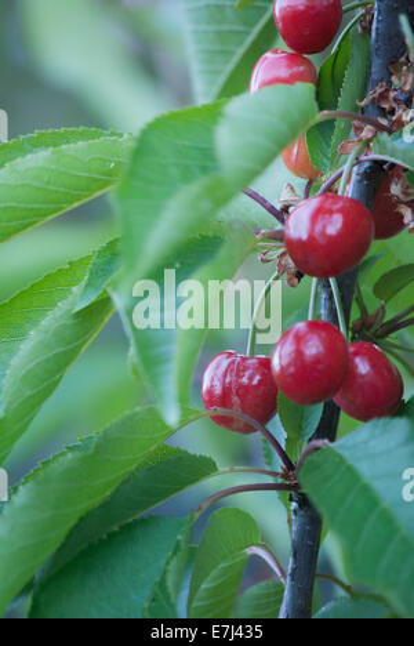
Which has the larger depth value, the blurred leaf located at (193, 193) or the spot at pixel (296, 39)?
spot at pixel (296, 39)

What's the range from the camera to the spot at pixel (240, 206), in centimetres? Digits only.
33.9

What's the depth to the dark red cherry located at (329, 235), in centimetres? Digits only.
28.7

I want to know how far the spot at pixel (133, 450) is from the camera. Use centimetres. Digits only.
29.8

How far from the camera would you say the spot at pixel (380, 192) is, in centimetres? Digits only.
32.1

